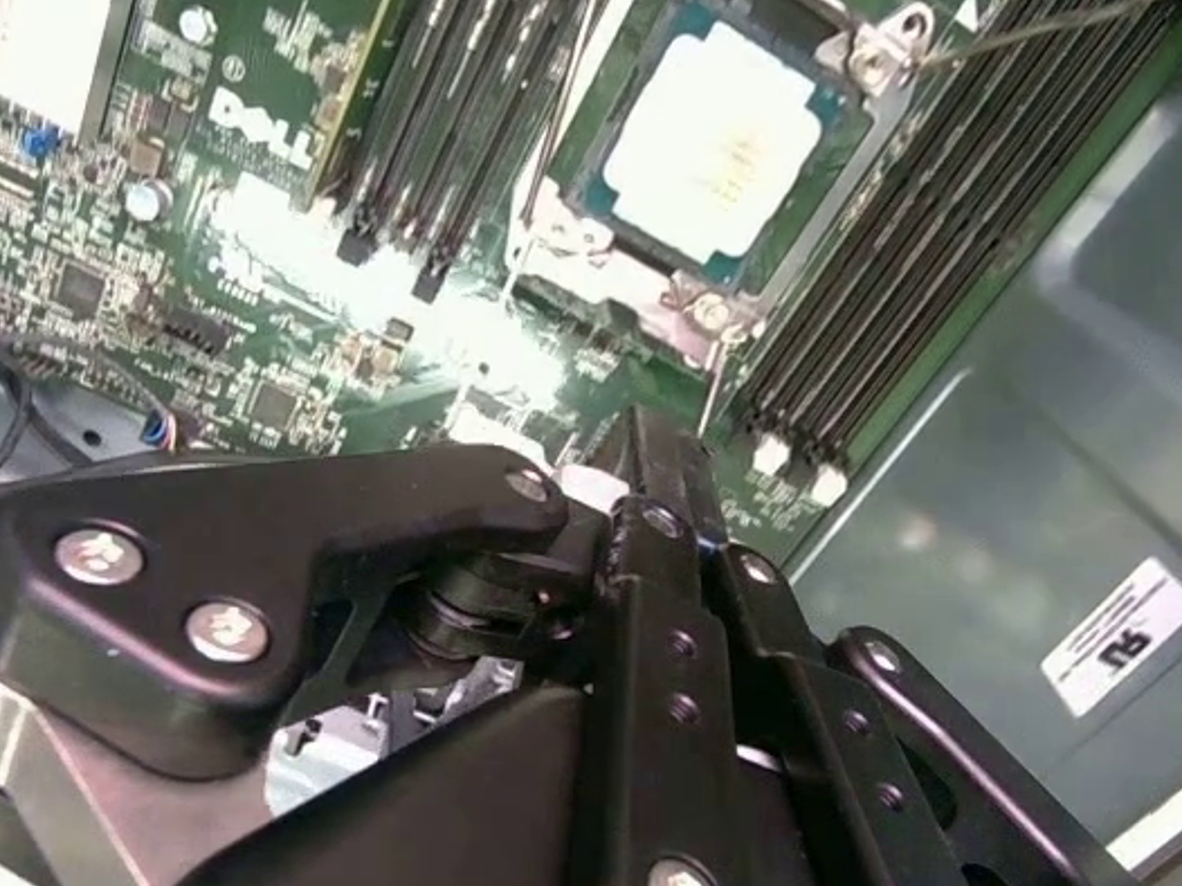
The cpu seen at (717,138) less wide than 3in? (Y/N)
Y

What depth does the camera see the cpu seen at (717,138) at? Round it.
Roughly 9in

